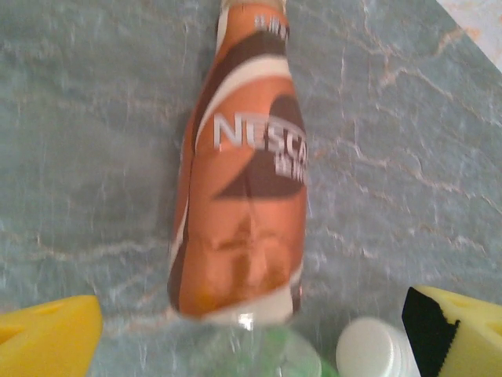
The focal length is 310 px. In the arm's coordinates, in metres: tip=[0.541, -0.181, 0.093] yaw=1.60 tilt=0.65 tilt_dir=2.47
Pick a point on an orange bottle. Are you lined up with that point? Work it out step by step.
Orange bottle: pixel (238, 247)
Going straight down, the gripper lands at: (237, 294)
Gap right in the image: about 0.001 m
Gap up in the image: about 0.015 m
Image right, in the arm's axes = (cos(yaw), sin(yaw)) = (cos(1.60), sin(1.60)) = (-0.029, 1.000)
Image up, in the arm's axes = (-sin(yaw), cos(yaw)) = (-1.000, -0.029)
Move = gap right * image right + gap up * image up = 0.001 * (-0.029, 1.000) + 0.015 * (-1.000, -0.029) = (-0.015, 0.001) m
New position = tip + move = (0.541, -0.181) + (-0.015, 0.001) = (0.526, -0.180) m
Distance to move = sqrt((-0.015)^2 + 0.001^2) = 0.015 m
Lined up (within 0.02 m)? 0.015 < 0.02, so yes
